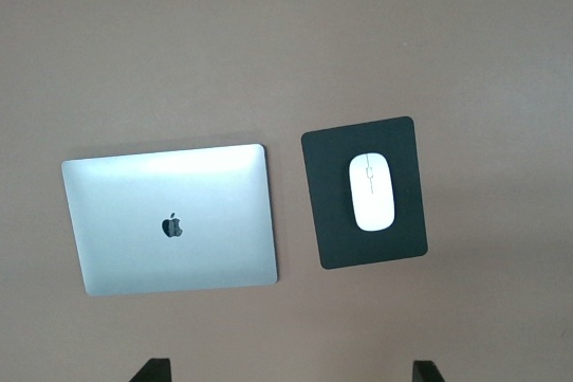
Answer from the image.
Confirm or deny: the white mouse at (x=369, y=168) is wider than 8.8 centimetres. (yes/no)
Answer: No
how far away is the laptop at (x=167, y=221) from the white mouse at (x=369, y=168)
Answer: Approximately 31.1 centimetres
Width of the laptop at (x=167, y=221) please.
Answer: Approximately 21.0 centimetres
